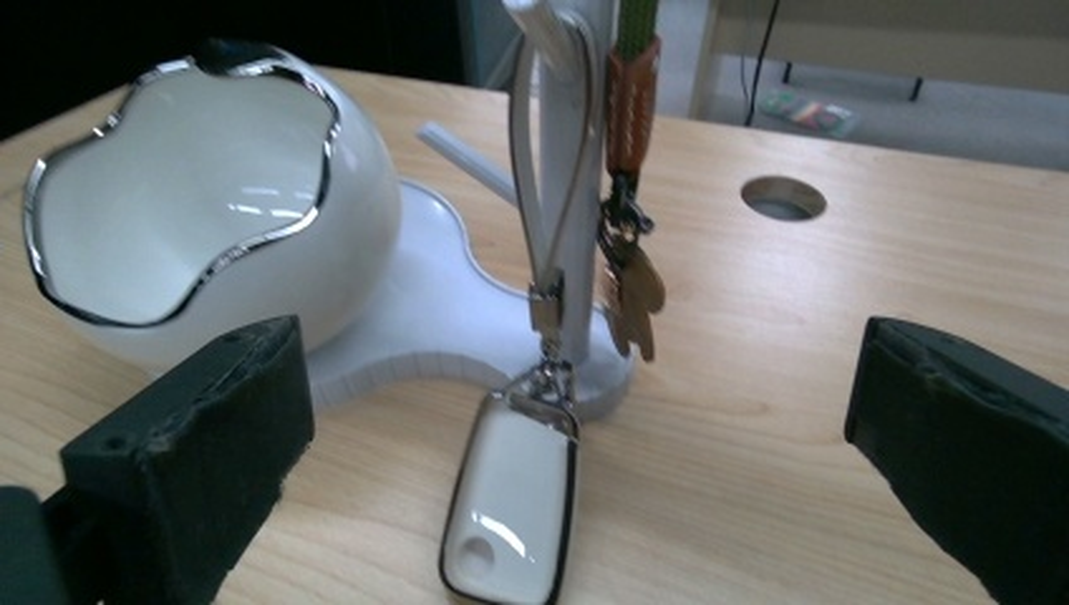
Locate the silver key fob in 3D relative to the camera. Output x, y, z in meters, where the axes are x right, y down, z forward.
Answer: (-0.007, 0.063, 0.177)
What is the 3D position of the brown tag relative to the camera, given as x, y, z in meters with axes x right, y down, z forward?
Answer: (0.026, -0.058, 0.143)
